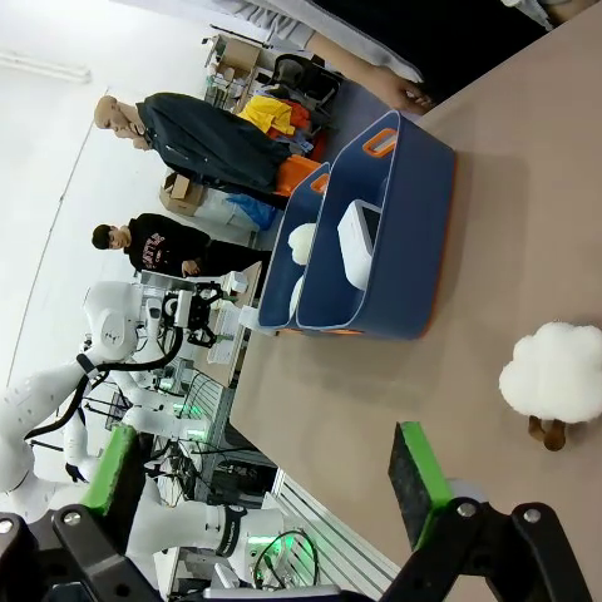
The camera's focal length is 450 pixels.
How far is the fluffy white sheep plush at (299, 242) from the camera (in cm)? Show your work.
Real span ≈ 6.3 cm
Edge pixels: (295, 262), (304, 224)
Apparent span = sqrt((304 - 295)^2 + (262 - 224)^2) = 39 px
Distance = focal length * real span / apparent span = 450 * 6.3 / 39 = 72.7 cm
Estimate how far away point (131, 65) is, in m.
3.92
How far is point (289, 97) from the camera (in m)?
3.80
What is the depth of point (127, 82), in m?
4.08
